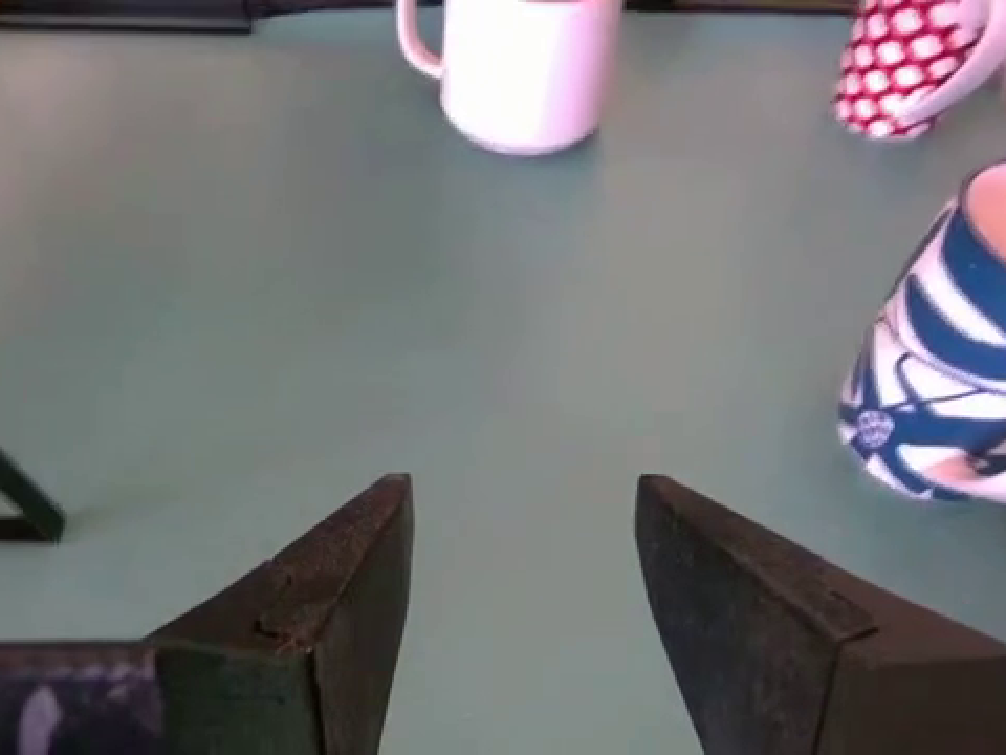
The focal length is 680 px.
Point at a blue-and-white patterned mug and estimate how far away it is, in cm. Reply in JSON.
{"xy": [988, 384], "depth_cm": 20.8}
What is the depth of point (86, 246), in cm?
33.7
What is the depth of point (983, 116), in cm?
44.5
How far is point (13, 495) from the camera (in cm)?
21.2
